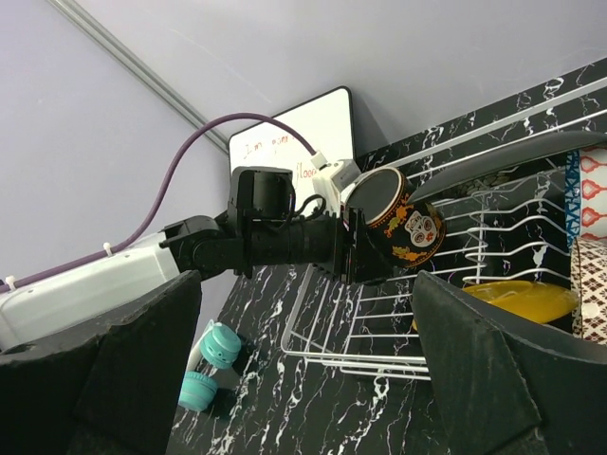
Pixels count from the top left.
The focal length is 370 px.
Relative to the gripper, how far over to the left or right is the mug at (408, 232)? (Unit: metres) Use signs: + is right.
0.132

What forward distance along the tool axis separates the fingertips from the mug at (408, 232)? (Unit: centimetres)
22.5

